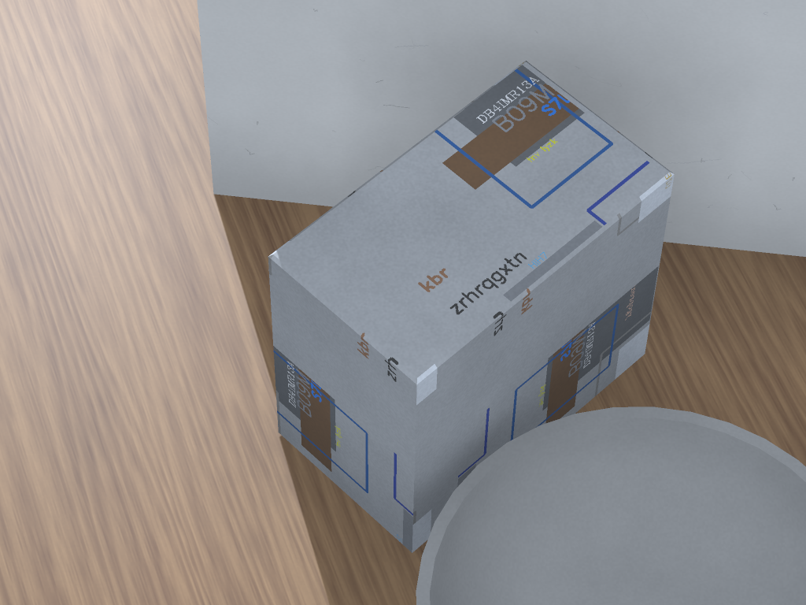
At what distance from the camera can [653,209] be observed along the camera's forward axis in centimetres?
55.3

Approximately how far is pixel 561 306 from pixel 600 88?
63mm

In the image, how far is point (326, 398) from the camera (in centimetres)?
55.8

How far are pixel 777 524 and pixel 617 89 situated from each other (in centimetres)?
10.9

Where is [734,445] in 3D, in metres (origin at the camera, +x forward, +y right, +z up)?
(0.564, 0.076, -0.033)

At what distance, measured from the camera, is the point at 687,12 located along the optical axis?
0.56 m

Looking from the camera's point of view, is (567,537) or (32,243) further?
(32,243)

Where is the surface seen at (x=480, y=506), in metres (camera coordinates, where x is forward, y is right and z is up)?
(0.559, 0.018, -0.046)

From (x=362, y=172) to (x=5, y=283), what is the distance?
0.310 ft

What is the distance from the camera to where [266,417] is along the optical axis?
0.60 m

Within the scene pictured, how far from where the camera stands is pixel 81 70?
0.66 meters

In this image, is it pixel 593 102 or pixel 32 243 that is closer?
pixel 593 102

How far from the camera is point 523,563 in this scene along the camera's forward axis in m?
0.57

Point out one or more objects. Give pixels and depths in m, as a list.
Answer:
- box (466, 297): 0.528 m

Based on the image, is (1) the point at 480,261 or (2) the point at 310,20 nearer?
(1) the point at 480,261

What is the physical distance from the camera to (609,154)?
0.55 m

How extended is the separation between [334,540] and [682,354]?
0.10 meters

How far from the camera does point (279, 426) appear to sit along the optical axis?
0.59 meters
